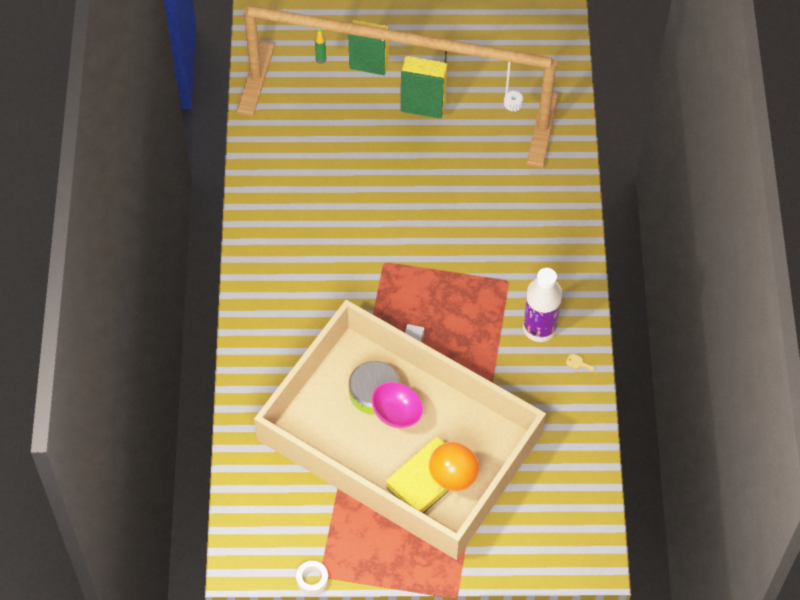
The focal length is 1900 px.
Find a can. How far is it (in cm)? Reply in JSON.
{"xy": [368, 383], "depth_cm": 307.0}
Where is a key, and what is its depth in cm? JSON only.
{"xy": [577, 362], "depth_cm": 313.3}
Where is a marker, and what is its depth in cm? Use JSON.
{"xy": [320, 48], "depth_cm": 328.7}
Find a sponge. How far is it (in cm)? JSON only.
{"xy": [368, 52], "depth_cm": 328.2}
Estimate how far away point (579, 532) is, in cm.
298.3
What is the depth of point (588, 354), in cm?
314.4
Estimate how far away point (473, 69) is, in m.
3.44
